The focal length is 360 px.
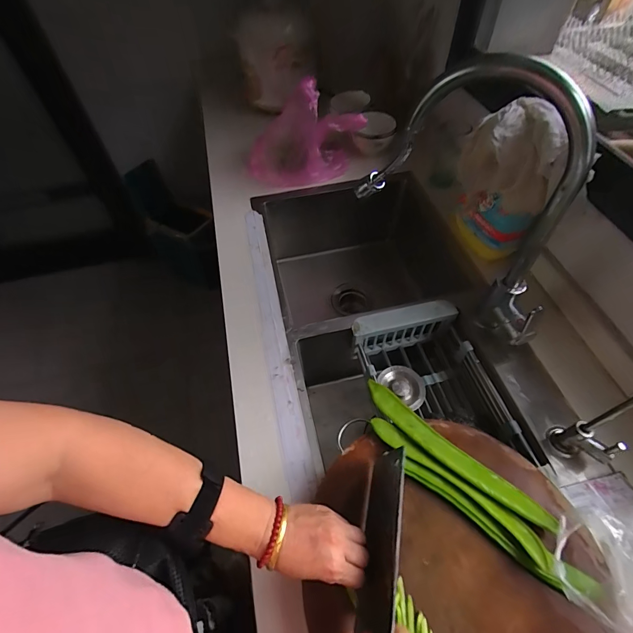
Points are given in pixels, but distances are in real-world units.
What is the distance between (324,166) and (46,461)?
31.89 inches

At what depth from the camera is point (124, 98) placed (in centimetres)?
102.6

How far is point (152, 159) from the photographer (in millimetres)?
1306

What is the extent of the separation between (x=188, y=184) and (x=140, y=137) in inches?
10.59

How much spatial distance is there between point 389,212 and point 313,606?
82.1 centimetres

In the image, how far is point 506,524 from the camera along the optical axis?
0.406 m

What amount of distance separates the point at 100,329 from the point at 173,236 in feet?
1.942

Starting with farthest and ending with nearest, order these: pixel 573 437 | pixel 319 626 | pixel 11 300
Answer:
pixel 11 300, pixel 573 437, pixel 319 626

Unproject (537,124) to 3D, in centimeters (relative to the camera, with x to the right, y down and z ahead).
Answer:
(31.8, -27.6, 51.4)

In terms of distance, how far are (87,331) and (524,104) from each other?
5.657 feet

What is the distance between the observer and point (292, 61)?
919 millimetres

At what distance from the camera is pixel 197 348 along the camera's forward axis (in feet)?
5.396

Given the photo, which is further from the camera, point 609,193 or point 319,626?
point 609,193

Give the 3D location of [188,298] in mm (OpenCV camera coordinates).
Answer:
(-588, -83, 1644)

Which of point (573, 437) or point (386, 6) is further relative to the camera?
point (386, 6)

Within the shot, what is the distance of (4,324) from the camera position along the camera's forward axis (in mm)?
1473

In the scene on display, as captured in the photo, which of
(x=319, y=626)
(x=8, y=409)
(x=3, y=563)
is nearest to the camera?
(x=3, y=563)

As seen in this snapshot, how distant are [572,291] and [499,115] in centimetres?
31.7

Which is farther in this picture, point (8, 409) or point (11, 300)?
point (11, 300)

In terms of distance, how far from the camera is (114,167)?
4.445 ft

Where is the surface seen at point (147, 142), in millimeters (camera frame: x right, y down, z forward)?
(-576, -594, 1219)

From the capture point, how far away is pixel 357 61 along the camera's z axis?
1084 mm

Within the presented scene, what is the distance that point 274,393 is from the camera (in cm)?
57.3
